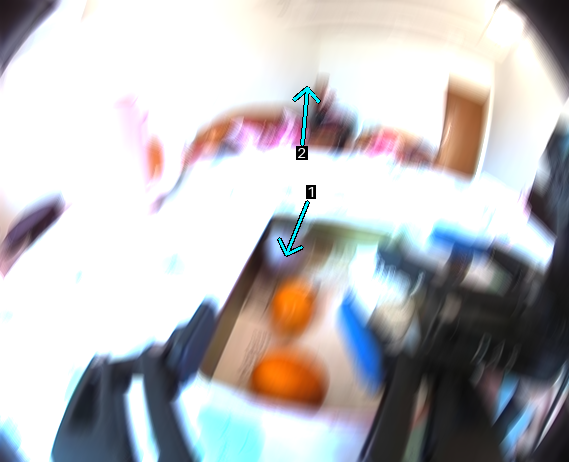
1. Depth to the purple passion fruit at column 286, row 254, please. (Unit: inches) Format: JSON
{"answer_in": 7.9}
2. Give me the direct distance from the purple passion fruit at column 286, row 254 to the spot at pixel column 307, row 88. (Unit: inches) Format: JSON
{"answer_in": 175.7}
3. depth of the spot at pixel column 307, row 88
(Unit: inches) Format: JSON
{"answer_in": 134.9}
